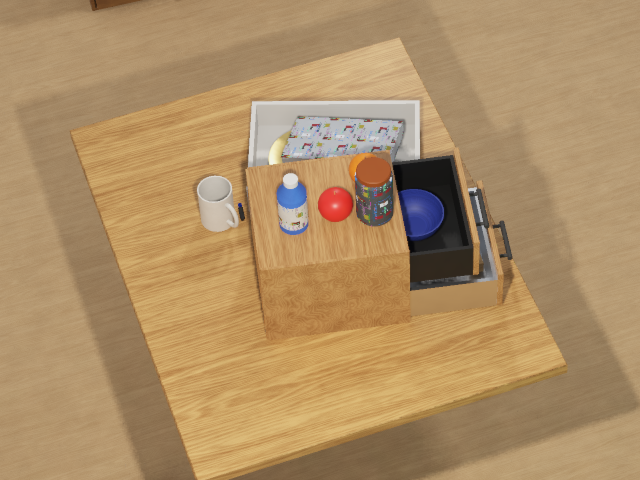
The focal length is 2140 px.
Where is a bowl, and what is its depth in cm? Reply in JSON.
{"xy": [420, 213], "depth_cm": 455.4}
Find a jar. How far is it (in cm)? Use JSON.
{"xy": [374, 191], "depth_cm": 429.9}
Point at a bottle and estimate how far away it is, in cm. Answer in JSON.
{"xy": [292, 206], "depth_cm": 431.7}
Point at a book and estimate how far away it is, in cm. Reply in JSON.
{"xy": [340, 138], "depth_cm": 475.9}
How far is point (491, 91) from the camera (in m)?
5.962
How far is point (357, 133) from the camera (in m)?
4.769
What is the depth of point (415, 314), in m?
4.544
